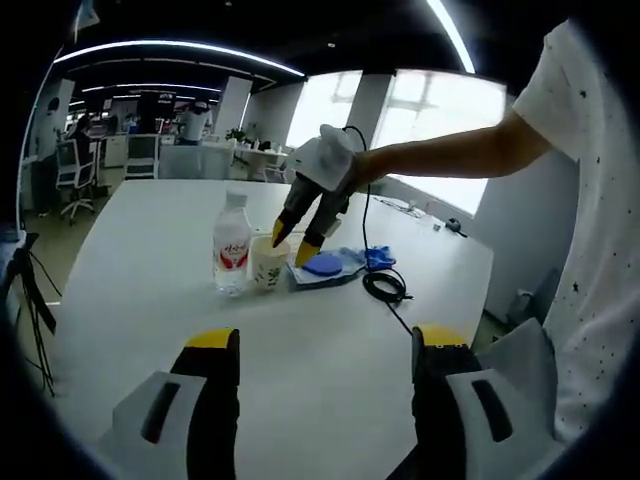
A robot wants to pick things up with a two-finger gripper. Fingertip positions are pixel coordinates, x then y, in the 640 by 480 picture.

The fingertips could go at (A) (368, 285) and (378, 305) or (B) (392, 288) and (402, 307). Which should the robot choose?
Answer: B

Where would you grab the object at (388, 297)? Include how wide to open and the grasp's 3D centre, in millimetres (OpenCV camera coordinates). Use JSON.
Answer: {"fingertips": [[393, 291], [416, 302]], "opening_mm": 64, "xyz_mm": [191, 142, 467]}

